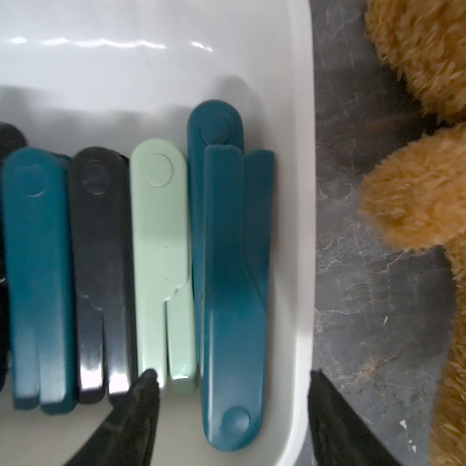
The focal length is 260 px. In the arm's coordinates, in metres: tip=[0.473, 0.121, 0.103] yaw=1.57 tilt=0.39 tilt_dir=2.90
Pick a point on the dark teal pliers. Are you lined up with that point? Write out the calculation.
Dark teal pliers: pixel (232, 282)
Where the gripper would land: (232, 340)
Gap right in the image ~ 0.000 m
Gap up in the image ~ 0.026 m
Image right, in the arm's axes = (cos(yaw), sin(yaw)) = (cos(1.57), sin(1.57)) = (0.001, 1.000)
Image up, in the arm's axes = (-sin(yaw), cos(yaw)) = (-1.000, 0.001)
Move = gap right * image right + gap up * image up = 0.000 * (0.001, 1.000) + 0.026 * (-1.000, 0.001) = (-0.026, 0.000) m
Goal = tip + move = (0.473, 0.121) + (-0.026, 0.000) = (0.447, 0.121) m
Length of the move = sqrt((-0.026)**2 + 0.000**2) = 0.026 m
Lined up (within 0.02 m)? 0.026 >= 0.02, so no
